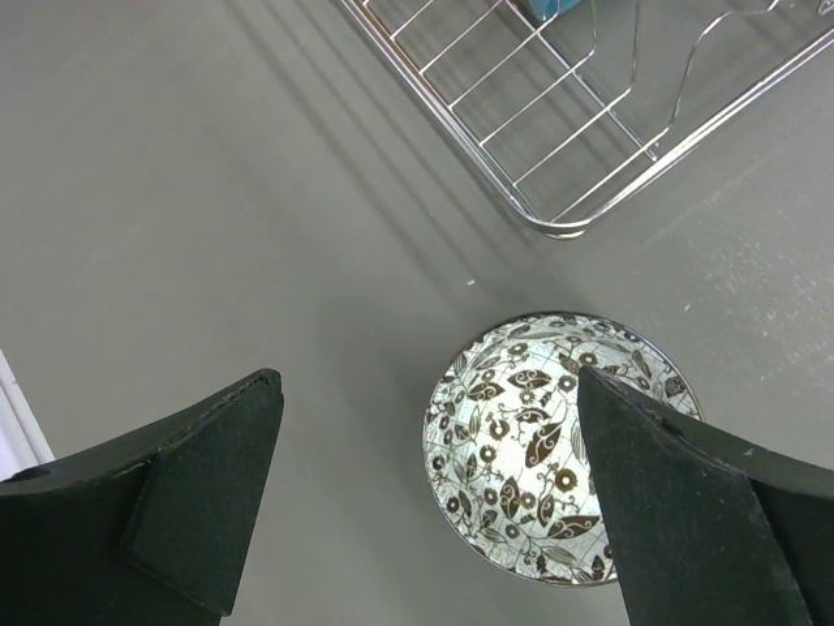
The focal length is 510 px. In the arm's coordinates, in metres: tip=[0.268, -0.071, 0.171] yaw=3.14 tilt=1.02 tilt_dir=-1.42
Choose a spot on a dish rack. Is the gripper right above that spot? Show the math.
Dish rack: pixel (575, 107)
Going straight down, the gripper lands at: (480, 379)
Gap right in the image ≈ 0.052 m
Gap up in the image ≈ 0.157 m
Image right, in the arm's axes = (cos(yaw), sin(yaw)) = (cos(3.14), sin(3.14)) = (-1.000, 0.002)
Image up, in the arm's axes = (-sin(yaw), cos(yaw)) = (-0.002, -1.000)
Move = gap right × image right + gap up × image up = 0.052 × (-1.000, 0.002) + 0.157 × (-0.002, -1.000) = (-0.052, -0.157) m
New position = tip + move = (0.268, -0.071) + (-0.052, -0.157) = (0.216, -0.228) m
Distance to move = √((-0.052)² + (-0.157)²) = 0.165 m
Lined up (within 0.02 m)? 0.165 ≥ 0.02, so no
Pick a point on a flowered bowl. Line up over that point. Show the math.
Flowered bowl: pixel (511, 481)
Going straight down, the gripper lands at: (480, 379)
Gap right in the image ≈ 0.011 m
Gap up in the image ≈ -0.051 m
Image right, in the arm's axes = (cos(yaw), sin(yaw)) = (cos(3.14), sin(3.14)) = (-1.000, 0.002)
Image up, in the arm's axes = (-sin(yaw), cos(yaw)) = (-0.002, -1.000)
Move = gap right × image right + gap up × image up = 0.011 × (-1.000, 0.002) + (-0.051) × (-0.002, -1.000) = (-0.011, 0.051) m
New position = tip + move = (0.268, -0.071) + (-0.011, 0.051) = (0.257, -0.020) m
Distance to move = √((-0.011)² + 0.051²) = 0.052 m
Lined up already (within 0.02 m)? 0.052 ≥ 0.02, so no
